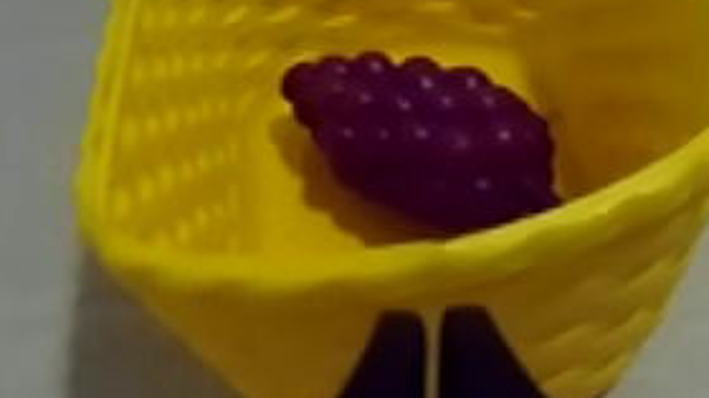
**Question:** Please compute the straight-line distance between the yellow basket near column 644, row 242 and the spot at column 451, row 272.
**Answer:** Best guess: 52 millimeters.

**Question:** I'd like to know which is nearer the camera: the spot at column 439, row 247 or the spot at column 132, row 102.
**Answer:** The spot at column 439, row 247, by the look of it.

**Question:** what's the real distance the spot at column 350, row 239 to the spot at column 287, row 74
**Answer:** My estimate is 75 millimeters.

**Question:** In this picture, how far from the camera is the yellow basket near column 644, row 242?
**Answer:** 236 millimeters, roughly.

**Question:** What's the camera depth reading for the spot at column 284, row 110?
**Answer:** It's about 438 millimeters away.

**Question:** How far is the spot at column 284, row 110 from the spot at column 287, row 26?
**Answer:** About 37 millimeters, straight-line.

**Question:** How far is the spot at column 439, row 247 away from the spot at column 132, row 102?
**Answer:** It's about 146 millimeters.

